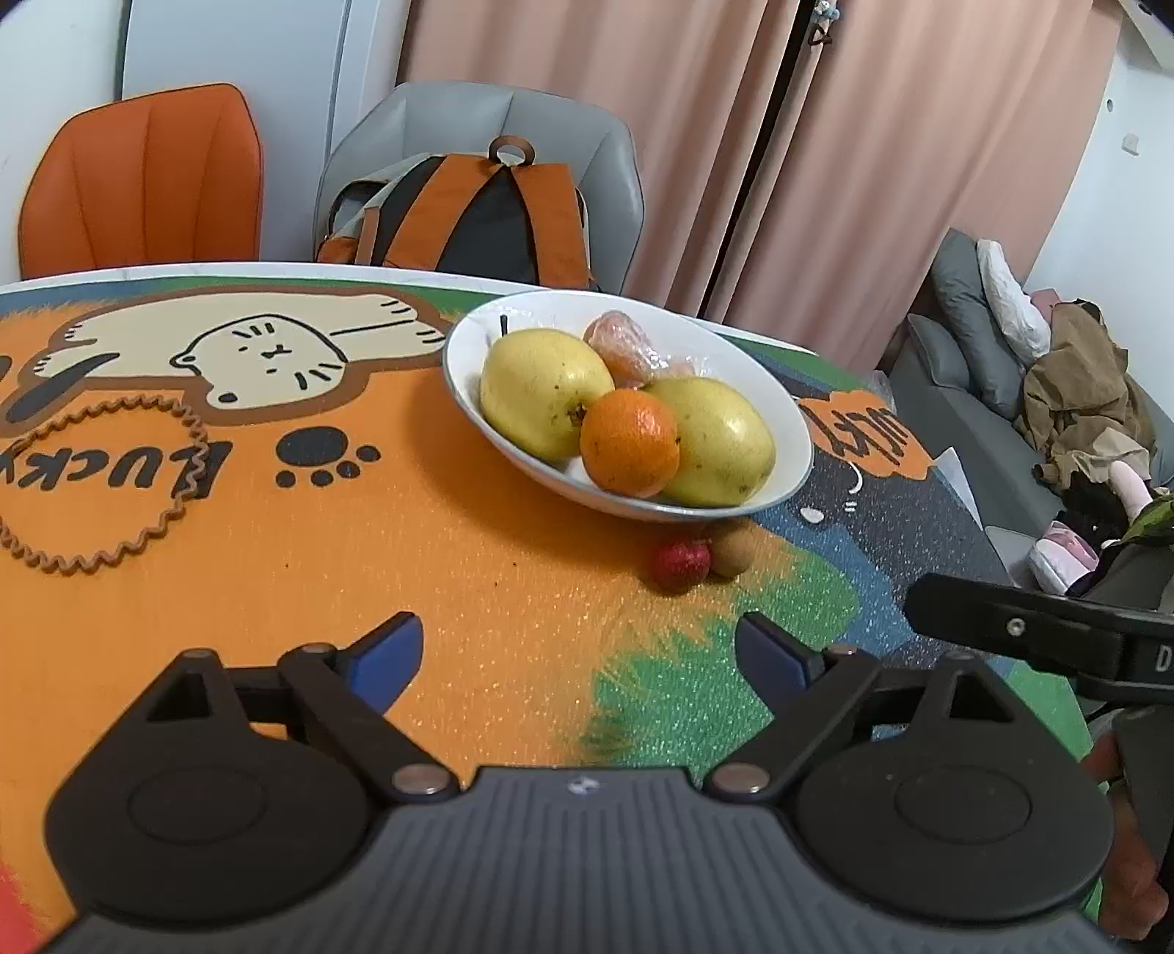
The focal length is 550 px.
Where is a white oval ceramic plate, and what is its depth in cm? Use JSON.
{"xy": [795, 439], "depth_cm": 28.5}
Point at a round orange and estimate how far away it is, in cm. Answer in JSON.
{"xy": [628, 442], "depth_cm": 20.1}
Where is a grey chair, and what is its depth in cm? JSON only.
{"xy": [608, 147], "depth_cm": 66.6}
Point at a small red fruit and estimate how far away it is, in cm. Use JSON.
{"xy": [680, 563], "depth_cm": 22.3}
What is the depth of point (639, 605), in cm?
22.4
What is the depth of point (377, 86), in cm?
82.8
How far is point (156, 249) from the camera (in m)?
0.666
